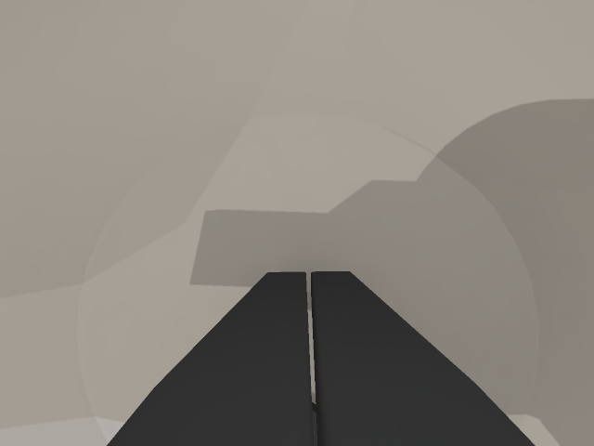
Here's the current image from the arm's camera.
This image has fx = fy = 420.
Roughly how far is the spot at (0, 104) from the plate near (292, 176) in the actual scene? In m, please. 0.06 m
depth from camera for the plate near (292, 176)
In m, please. 0.09 m
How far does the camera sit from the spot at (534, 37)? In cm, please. 7 cm
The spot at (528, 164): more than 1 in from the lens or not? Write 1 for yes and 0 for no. 1
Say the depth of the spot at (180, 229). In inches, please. 4 in
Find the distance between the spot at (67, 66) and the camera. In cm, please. 8 cm
